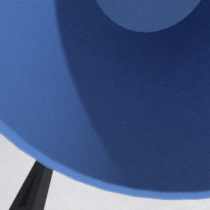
The point at (80, 5) sits 102 millimetres from the camera.
In camera coordinates, the point at (19, 167) has a depth of 200 millimetres.
Straight-line distance, the point at (19, 167) to the point at (181, 52): 160 millimetres.
The point at (134, 52) lies at a distance from the point at (67, 34) of about 36 millimetres.
When the point at (126, 24) and the point at (181, 52) are compared by camera distance, the farther is the point at (126, 24).
The depth of the point at (105, 204) is 220 millimetres.
In this image, the point at (134, 52) is behind the point at (67, 34) by roughly 24 millimetres.
